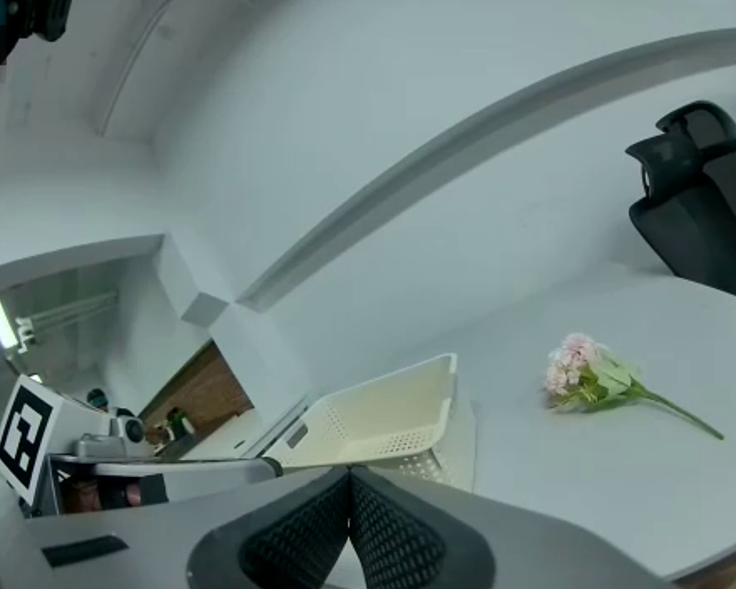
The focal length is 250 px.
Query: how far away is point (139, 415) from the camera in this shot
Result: 3.063 meters.
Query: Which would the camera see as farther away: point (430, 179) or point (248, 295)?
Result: Point (248, 295).
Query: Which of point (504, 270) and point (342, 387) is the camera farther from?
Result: Point (342, 387).
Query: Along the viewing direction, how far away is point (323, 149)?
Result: 1.129 meters.
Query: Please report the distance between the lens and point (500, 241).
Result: 1.060 meters.
